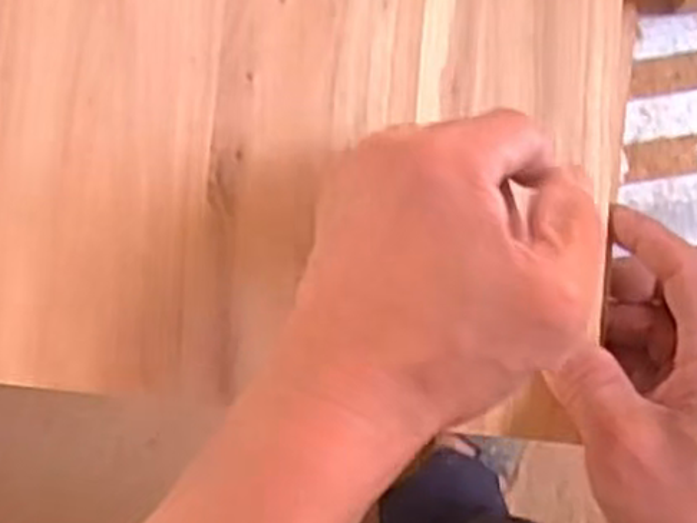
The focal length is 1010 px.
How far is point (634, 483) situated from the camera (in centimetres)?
37.6

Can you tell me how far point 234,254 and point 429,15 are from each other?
0.440ft

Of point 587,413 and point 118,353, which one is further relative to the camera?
point 118,353

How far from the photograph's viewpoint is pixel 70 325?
440mm

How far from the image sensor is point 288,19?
0.43 metres

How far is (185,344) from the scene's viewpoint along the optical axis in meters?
0.44

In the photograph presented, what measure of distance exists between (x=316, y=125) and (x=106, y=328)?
126mm

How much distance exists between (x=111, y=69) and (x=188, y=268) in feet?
0.31

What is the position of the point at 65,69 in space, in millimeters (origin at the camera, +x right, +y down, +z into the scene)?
(-126, -85, 439)

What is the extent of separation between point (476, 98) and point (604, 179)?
0.209ft

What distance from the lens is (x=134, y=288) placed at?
0.44 m

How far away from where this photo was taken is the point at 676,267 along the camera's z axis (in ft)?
1.33

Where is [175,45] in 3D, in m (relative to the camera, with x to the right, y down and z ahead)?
(-0.077, -0.096, 0.437)

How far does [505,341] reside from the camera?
0.991 ft

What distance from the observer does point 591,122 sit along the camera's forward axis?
1.406ft

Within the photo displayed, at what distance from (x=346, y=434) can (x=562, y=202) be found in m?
0.10

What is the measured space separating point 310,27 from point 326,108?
3.6cm

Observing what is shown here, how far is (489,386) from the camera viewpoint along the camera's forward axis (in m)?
0.31

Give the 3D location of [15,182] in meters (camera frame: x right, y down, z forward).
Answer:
(-0.148, -0.035, 0.442)
